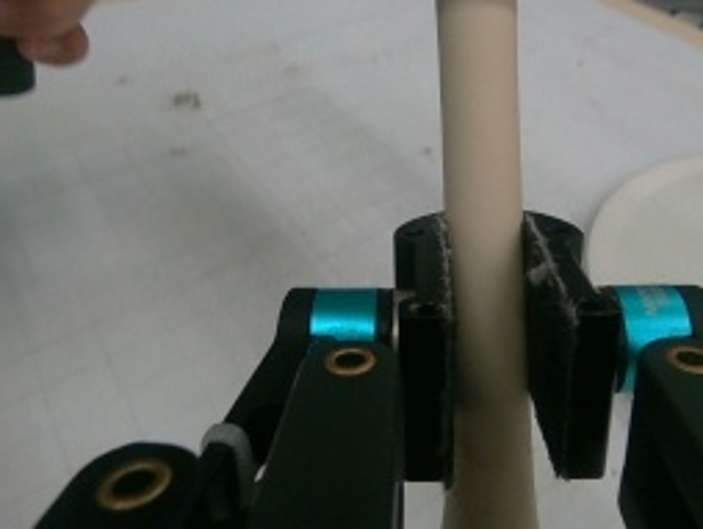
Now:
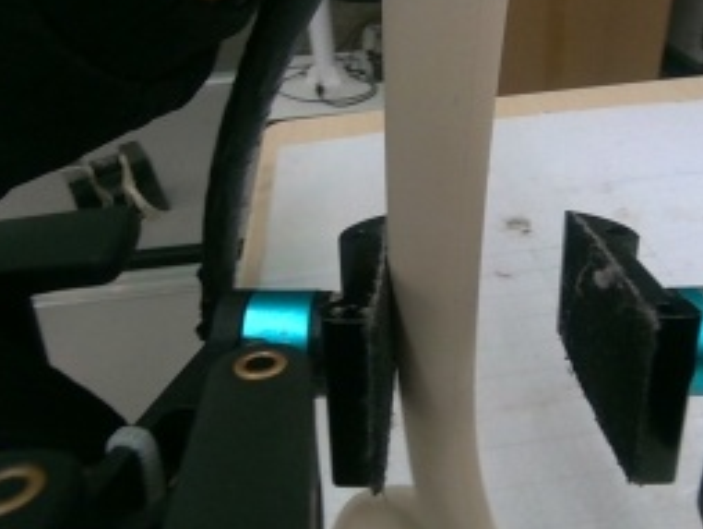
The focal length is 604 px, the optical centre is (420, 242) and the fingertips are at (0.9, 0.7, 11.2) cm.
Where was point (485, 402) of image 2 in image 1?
[187, 275]
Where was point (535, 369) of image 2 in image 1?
[229, 233]
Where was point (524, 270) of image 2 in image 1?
[201, 142]
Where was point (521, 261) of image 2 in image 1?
[197, 135]
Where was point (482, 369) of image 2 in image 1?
[177, 244]
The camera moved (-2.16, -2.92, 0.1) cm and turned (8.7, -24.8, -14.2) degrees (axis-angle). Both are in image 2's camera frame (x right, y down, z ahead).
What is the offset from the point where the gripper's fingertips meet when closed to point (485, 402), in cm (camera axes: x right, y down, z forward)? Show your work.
Same point in image 1: (187, 275)
Lens distortion: small
Corrected for the turn = (187, 275) rotated by (-8.7, 24.8, 14.2) degrees = (444, 340)
Parallax in y = 340 - 402 = -62 px
Pixels from centre = 340 - 242 = 98 px
Depth = (focal length * move down - pixels from centre * move ahead) / parallax = (604 * (-2.92) - 98 * 0.1) / (-62) = (-1763.68 - 9.8) / (-62) = -1773.48 / (-62) = 28.6 cm
Right of the camera = (x - centre x) * depth / focal length = (485 - 420) * 28.6 / 604 = 3.1 cm
Down from the camera = (y - centre y) * depth / focal length = (402 - 242) * 28.6 / 604 = 7.6 cm
Offset = (right, down, depth) - fingertips = (3.1, 7.6, 28.6) - (0.9, 0.7, 11.2) = (2.2, 6.9, 17.4) cm
Between the fingers? no
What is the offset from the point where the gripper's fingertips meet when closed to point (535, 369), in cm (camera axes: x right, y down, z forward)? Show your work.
Same point in image 1: (229, 233)
Lens distortion: small
Corrected for the turn = (229, 233) rotated by (-8.7, 24.8, 14.2) degrees = (491, 311)
Parallax in y = 311 - 369 = -58 px
Pixels from centre = 311 - 242 = 69 px
Depth = (focal length * move down - pixels from centre * move ahead) / parallax = (604 * (-2.92) - 69 * 0.1) / (-58) = (-1763.68 - 6.9) / (-58) = -1770.58 / (-58) = 30.5 cm
Right of the camera = (x - centre x) * depth / focal length = (535 - 420) * 30.5 / 604 = 5.8 cm
Down from the camera = (y - centre y) * depth / focal length = (369 - 242) * 30.5 / 604 = 6.4 cm
Offset = (right, down, depth) - fingertips = (5.8, 6.4, 30.5) - (0.9, 0.7, 11.2) = (4.9, 5.7, 19.3) cm
Between the fingers? no
